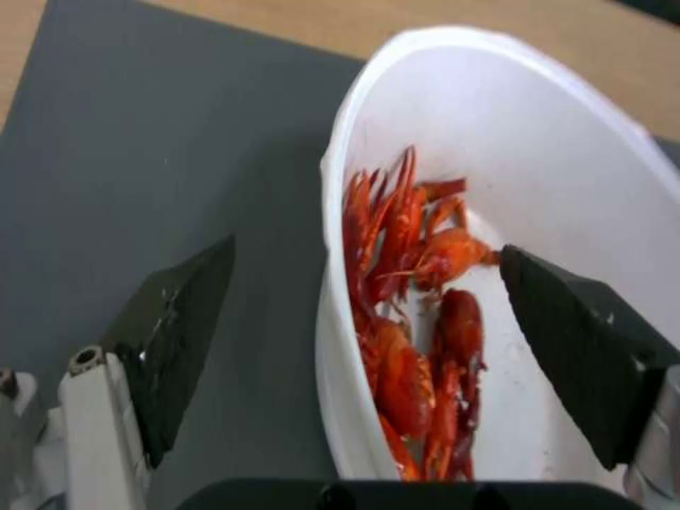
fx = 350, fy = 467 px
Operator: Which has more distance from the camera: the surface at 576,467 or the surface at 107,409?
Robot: surface at 576,467
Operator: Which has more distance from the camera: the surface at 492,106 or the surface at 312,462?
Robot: surface at 492,106
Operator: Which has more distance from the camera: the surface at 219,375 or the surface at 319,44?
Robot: surface at 319,44
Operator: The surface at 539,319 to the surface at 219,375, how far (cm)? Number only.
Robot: 14.7
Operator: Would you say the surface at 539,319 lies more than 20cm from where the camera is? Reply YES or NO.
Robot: NO.
